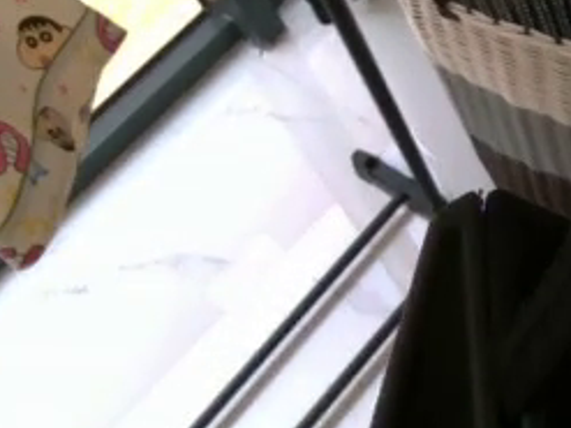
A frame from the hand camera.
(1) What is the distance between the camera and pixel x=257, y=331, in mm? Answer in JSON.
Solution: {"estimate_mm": 1178}
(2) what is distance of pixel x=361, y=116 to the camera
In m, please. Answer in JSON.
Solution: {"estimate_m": 1.342}
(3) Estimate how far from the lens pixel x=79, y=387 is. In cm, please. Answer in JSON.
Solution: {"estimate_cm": 127.1}
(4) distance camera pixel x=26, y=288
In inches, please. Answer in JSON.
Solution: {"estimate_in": 57.1}
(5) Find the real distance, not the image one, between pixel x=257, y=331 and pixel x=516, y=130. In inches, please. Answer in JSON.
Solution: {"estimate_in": 19.8}
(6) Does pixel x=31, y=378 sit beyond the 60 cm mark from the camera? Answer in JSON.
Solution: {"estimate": true}
